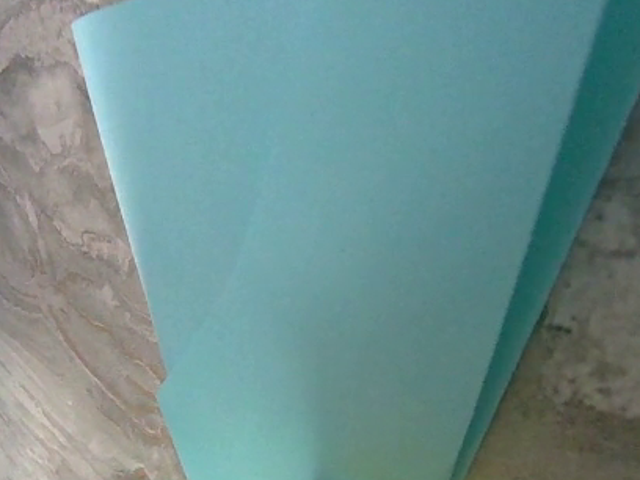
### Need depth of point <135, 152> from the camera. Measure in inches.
4.0

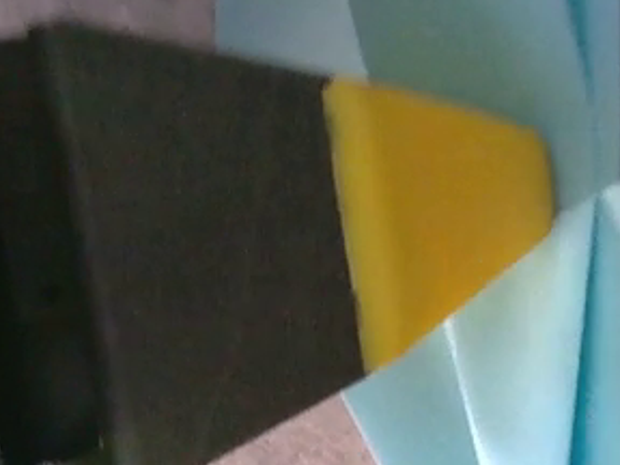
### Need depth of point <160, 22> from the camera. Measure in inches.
8.0

